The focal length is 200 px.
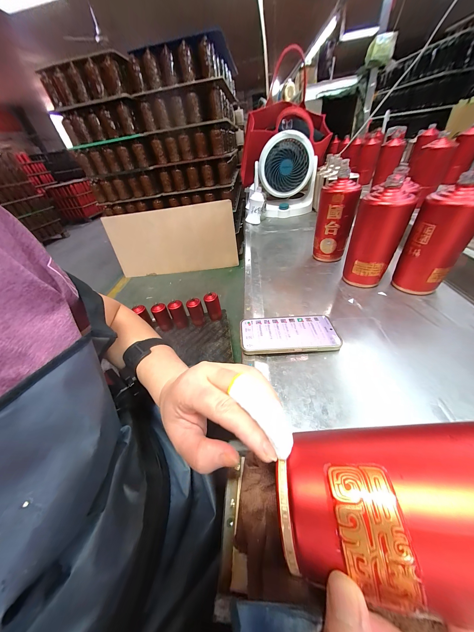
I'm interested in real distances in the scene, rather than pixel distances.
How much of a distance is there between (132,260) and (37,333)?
6.638ft

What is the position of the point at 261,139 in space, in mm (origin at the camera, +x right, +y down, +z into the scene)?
(94, -668, 773)

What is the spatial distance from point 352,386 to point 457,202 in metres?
0.324

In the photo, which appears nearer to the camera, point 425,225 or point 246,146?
point 425,225

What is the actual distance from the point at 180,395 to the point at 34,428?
103 mm

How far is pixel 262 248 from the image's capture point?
642 mm

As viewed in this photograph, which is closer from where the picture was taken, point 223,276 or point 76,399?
point 76,399

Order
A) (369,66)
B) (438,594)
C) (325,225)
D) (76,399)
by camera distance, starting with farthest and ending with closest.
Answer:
(369,66) > (325,225) > (76,399) > (438,594)

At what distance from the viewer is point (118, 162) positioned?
59.50 inches

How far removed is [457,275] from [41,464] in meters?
0.742

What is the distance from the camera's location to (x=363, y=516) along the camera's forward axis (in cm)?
10.2

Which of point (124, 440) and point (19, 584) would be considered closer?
point (19, 584)

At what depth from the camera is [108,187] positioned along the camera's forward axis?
158.6 cm

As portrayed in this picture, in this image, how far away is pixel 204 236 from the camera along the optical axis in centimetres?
178.6

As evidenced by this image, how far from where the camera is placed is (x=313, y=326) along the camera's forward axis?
0.344 meters

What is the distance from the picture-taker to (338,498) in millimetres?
109

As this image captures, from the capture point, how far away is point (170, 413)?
17.8 centimetres

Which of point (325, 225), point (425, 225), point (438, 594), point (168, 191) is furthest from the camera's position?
point (168, 191)

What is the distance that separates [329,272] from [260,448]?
0.471 m

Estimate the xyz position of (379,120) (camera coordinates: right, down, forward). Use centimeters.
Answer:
(132.1, -180.8, 188.6)

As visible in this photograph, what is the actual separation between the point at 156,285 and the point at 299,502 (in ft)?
6.446

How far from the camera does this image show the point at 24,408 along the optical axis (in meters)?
0.146

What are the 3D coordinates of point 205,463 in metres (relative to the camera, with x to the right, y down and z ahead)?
(-0.023, 0.106, 0.146)
